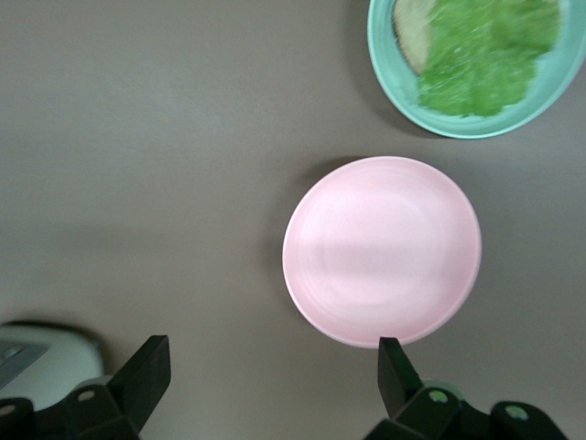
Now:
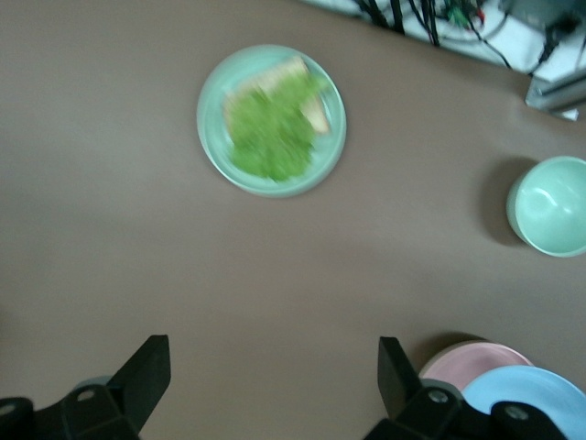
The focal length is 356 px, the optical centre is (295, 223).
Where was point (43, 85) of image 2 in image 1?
[127, 47]
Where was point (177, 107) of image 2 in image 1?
[323, 36]
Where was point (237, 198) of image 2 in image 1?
[429, 153]
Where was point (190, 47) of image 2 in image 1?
out of view
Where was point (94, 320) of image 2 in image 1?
[267, 345]
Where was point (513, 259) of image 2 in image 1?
out of view
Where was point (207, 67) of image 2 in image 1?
out of view
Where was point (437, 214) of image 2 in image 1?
out of view
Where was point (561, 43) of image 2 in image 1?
out of view
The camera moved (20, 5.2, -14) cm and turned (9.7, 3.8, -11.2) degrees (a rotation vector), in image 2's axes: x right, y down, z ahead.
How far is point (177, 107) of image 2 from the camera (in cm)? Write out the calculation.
Match in image 1: (323, 36)
Lens distortion: small
Corrected for the turn = (323, 36) rotated by (-9.7, -3.8, 11.2) degrees = (326, 114)
Disparity in x = 326 − 177 = 149 px
Pixels from centre = 326 − 295 = 31 px
Depth = (focal length × move right − pixels from centre × move ahead) / disparity = (356 × 20 − 31 × (-14)) / 149 = (7120 − (-434)) / 149 = 7554 / 149 = 50.7 cm
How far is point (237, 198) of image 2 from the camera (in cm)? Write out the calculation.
Match in image 1: (429, 153)
Lens distortion: small
Corrected for the turn = (429, 153) rotated by (-9.7, -3.8, 11.2) degrees = (406, 239)
Disparity in x = 406 − 237 = 169 px
Pixels from centre = 406 − 295 = 111 px
Depth = (focal length × move right − pixels from centre × move ahead) / disparity = (356 × 20 − 111 × (-14)) / 169 = (7120 − (-1554)) / 169 = 8674 / 169 = 51.3 cm
